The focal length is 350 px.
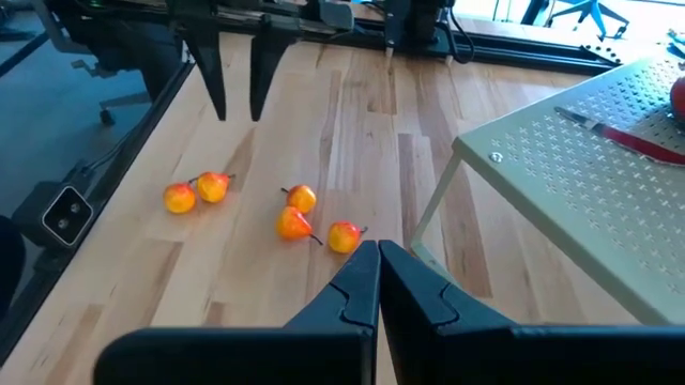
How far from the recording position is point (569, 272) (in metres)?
0.365

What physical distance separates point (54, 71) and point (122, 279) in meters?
2.152

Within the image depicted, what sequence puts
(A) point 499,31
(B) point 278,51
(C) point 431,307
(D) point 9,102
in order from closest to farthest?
(C) point 431,307
(B) point 278,51
(A) point 499,31
(D) point 9,102

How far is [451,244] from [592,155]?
0.529 ft

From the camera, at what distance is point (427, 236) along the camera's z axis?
375 mm

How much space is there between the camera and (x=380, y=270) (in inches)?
3.33

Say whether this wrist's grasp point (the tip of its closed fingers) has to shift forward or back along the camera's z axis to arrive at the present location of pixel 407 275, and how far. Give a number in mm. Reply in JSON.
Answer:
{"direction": "back", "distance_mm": 31}

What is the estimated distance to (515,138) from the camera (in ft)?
0.836

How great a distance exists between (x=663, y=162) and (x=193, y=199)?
0.407m

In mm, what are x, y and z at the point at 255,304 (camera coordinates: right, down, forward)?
(-85, 100, 310)

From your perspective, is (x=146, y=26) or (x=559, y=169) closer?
(x=559, y=169)

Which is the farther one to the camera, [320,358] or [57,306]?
[57,306]

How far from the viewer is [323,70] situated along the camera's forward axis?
0.562 metres

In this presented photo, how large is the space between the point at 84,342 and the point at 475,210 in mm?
398

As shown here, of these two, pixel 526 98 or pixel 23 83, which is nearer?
pixel 526 98

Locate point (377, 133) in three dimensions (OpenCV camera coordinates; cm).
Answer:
(3.8, -8.1, 47.7)

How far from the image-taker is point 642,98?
1.011 feet

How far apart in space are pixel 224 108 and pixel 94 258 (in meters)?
0.195

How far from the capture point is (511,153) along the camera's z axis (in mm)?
244

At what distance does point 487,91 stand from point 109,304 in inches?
22.77

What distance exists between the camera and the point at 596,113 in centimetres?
28.8

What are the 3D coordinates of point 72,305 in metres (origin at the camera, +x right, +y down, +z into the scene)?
(-0.238, 0.097, 0.293)

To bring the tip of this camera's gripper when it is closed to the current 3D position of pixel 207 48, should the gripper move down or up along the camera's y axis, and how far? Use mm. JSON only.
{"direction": "up", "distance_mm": 122}

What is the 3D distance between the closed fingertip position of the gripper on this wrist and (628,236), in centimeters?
18.6

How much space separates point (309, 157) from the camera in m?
0.433

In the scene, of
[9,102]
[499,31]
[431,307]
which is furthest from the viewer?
[9,102]

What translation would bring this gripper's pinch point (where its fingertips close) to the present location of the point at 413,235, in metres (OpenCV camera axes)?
(0.056, 0.027, 0.253)
